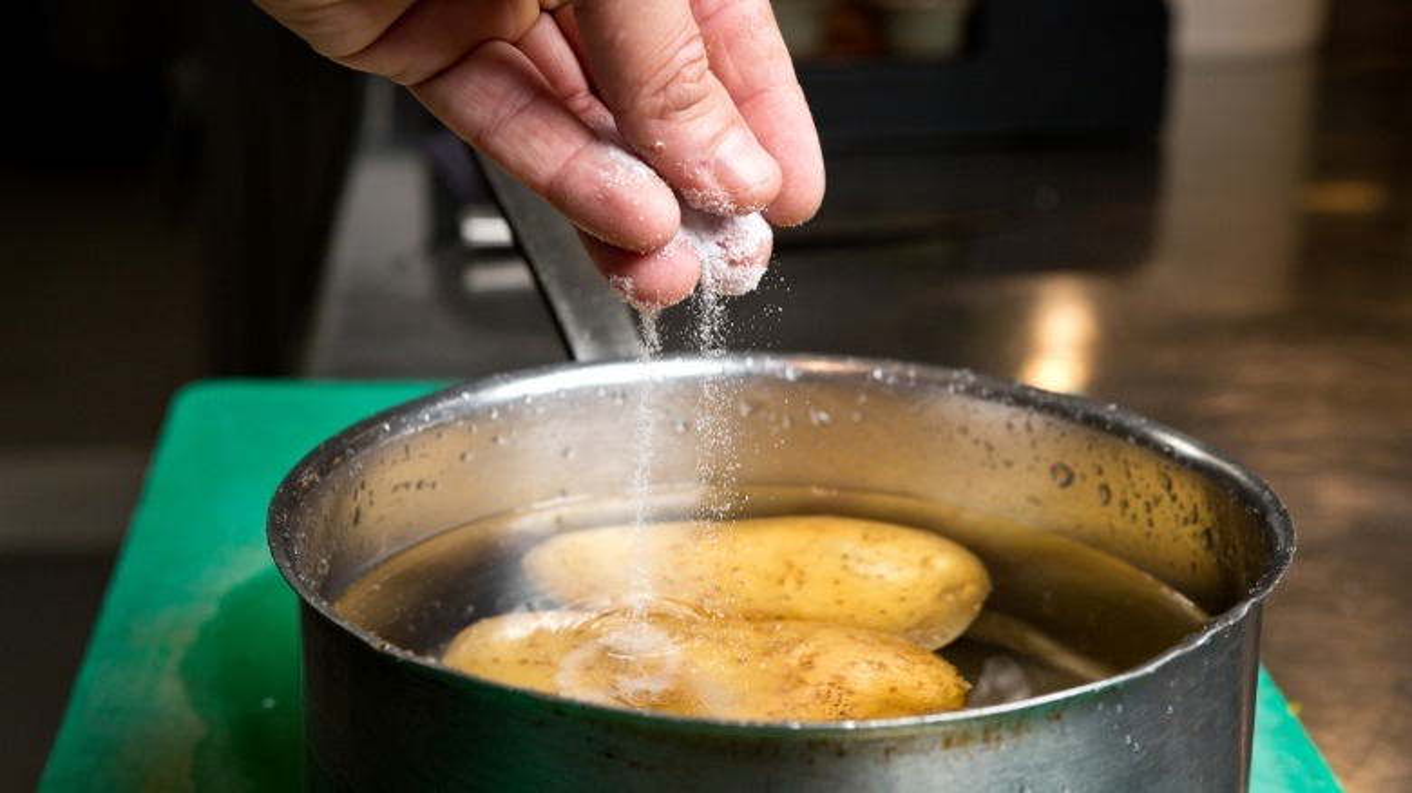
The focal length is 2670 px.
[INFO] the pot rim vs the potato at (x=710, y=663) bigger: the pot rim
